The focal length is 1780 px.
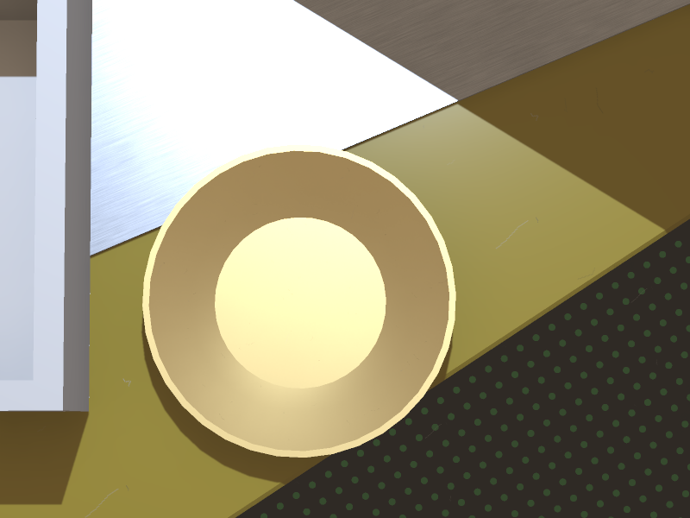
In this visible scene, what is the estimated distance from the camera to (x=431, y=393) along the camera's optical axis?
1.579m

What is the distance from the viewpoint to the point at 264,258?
0.845 m

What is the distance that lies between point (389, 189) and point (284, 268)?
6.3cm

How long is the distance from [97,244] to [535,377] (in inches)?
31.29

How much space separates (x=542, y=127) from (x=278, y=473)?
0.208 m

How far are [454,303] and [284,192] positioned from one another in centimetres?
9.6

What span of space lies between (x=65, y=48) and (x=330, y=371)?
0.195 metres

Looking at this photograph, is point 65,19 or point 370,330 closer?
point 65,19

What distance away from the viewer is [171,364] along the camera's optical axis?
0.824m

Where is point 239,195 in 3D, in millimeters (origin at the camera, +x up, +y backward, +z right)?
(30, -837, -50)

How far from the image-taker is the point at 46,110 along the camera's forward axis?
0.777 meters

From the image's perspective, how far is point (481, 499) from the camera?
157.1 centimetres

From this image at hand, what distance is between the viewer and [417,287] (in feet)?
2.737

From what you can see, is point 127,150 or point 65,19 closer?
point 65,19

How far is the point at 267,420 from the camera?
82.8 cm

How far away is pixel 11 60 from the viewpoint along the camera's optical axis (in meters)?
0.853

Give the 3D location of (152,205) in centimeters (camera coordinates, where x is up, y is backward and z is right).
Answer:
(2.5, -84.9, -9.2)

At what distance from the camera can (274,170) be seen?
2.740 feet

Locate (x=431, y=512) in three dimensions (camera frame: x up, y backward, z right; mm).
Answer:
(-223, -1570, 76)

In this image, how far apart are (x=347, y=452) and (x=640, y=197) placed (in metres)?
0.764
